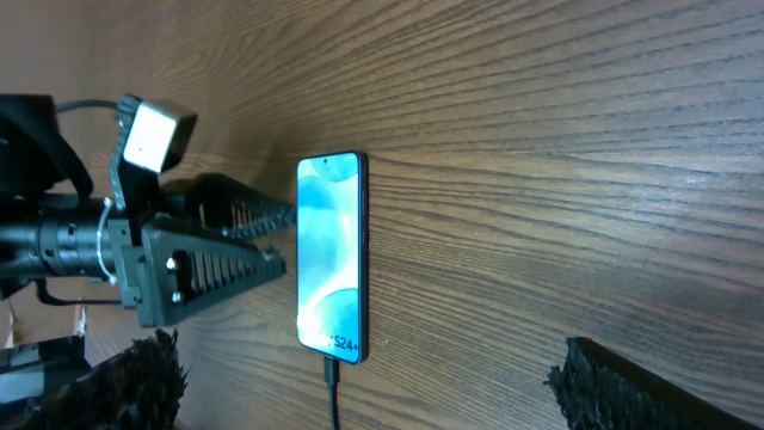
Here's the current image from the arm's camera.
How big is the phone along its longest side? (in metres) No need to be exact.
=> 0.16 metres
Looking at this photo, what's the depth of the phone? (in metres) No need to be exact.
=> 0.30 metres
